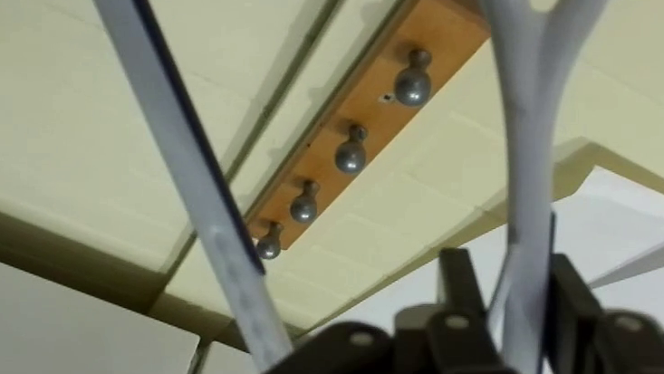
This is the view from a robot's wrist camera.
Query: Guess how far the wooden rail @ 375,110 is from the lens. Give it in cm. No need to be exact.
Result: About 38 cm
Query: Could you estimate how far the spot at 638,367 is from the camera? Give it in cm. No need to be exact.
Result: About 10 cm
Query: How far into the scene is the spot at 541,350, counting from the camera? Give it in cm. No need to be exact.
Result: About 15 cm
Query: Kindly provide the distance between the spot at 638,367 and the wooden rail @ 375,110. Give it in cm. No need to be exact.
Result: About 29 cm
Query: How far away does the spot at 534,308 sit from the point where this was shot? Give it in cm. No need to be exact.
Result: About 15 cm
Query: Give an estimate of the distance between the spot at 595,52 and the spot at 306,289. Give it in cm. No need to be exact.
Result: About 43 cm
